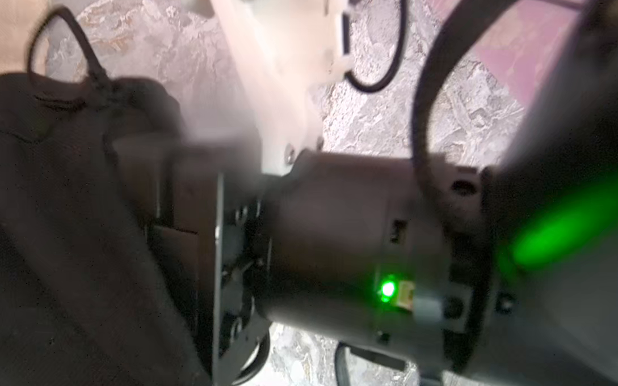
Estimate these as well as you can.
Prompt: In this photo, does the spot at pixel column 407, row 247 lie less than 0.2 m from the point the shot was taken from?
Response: Yes.

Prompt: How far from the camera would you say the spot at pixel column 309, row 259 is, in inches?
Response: Roughly 4.4 in.

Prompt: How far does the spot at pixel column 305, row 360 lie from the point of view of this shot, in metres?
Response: Roughly 0.286 m.

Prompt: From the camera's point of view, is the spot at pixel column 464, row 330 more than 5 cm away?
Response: Yes.

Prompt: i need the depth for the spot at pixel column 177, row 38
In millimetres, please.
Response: Roughly 286 mm.

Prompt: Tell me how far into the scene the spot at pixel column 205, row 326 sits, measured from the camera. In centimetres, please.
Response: Roughly 9.6 cm.

